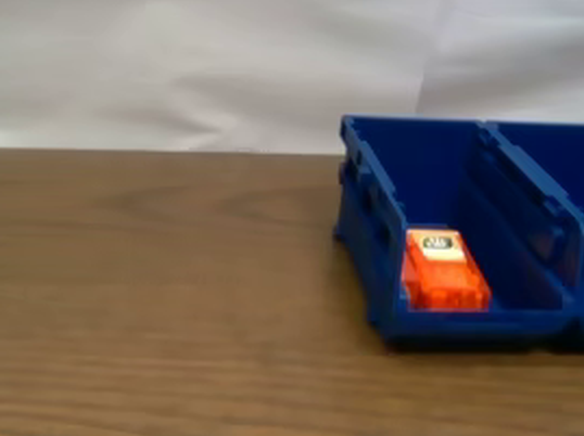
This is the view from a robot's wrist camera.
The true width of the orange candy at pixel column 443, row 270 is 0.045 meters.
